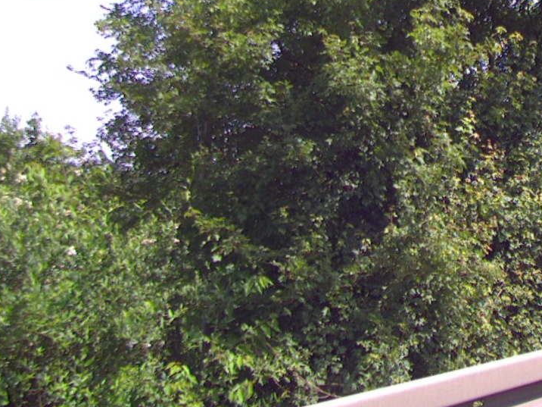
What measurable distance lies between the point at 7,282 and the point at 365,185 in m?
2.54

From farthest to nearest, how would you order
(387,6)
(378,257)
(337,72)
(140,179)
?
(140,179), (387,6), (378,257), (337,72)

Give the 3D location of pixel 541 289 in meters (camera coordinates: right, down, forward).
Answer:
(2.48, 0.76, 6.66)

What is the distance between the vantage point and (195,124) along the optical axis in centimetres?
585

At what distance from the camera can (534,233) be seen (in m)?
6.23

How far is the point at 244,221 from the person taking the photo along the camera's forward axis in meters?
5.71

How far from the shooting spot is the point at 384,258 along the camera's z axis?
5.33 m

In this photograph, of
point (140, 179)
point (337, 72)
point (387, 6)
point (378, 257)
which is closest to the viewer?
point (337, 72)

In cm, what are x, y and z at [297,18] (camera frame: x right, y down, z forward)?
(20, -129, 544)

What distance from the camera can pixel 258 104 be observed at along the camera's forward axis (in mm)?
5329

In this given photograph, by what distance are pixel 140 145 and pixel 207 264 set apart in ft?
8.78

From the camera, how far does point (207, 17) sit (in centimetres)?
553

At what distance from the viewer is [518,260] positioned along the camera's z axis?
6.17 m

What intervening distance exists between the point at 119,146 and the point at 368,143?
4416 millimetres

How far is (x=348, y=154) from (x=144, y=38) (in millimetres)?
2062

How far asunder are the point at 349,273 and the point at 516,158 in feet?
7.06

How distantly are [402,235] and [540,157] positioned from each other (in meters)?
2.32

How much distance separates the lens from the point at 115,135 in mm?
8105

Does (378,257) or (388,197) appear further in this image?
(388,197)

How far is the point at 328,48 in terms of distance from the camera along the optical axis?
5.34 metres

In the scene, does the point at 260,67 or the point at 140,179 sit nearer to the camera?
the point at 260,67

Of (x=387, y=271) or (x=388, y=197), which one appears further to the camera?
(x=388, y=197)

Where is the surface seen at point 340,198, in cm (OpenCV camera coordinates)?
(53, -4, 563)
